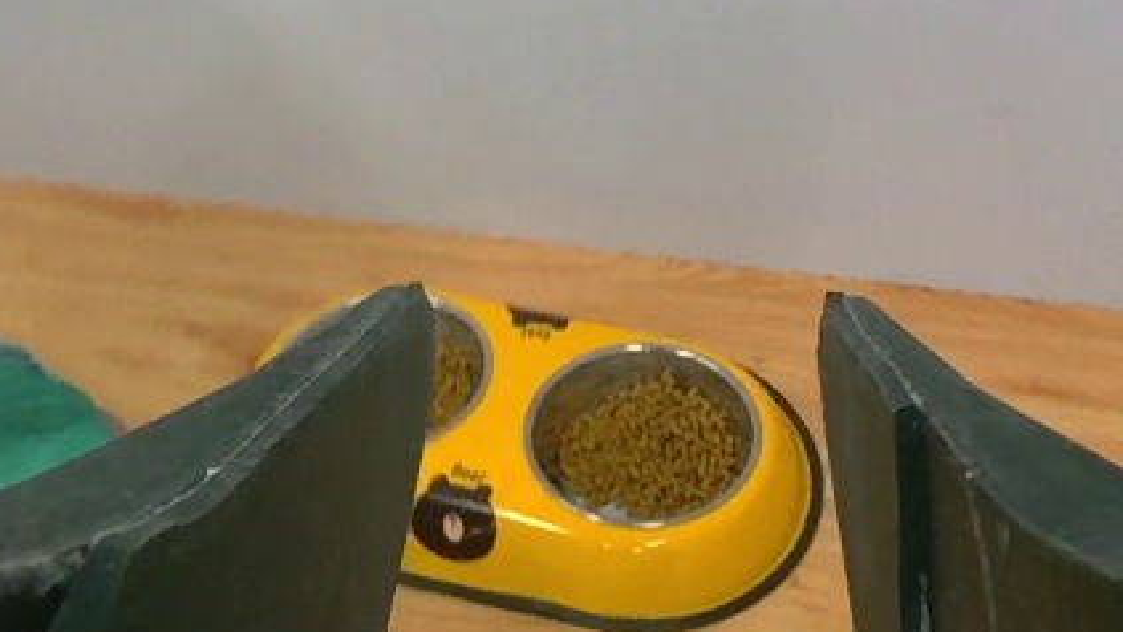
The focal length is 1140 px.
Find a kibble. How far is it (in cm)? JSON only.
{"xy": [651, 447], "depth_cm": 68.9}
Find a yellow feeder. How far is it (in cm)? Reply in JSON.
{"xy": [511, 543], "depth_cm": 62.3}
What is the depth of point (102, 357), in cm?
77.7
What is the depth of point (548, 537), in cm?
62.0
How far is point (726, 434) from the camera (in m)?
0.69
